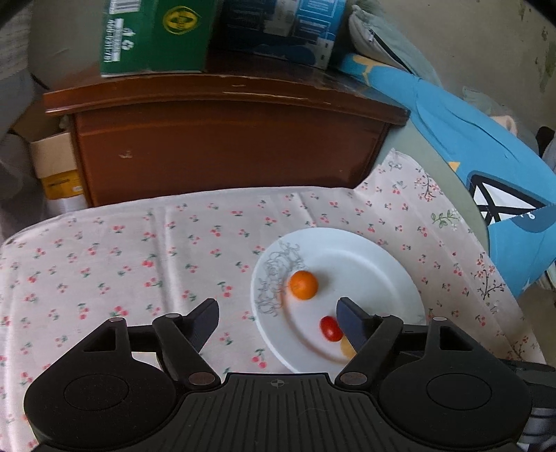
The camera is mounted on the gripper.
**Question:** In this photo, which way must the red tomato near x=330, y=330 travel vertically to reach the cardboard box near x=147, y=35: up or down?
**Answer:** up

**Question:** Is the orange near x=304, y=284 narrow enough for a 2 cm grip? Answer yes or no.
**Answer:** no

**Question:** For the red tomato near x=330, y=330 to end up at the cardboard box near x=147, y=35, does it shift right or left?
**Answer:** left

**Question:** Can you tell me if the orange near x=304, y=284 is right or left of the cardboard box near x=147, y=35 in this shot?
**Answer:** right

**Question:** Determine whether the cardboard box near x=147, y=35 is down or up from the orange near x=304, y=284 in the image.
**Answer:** up

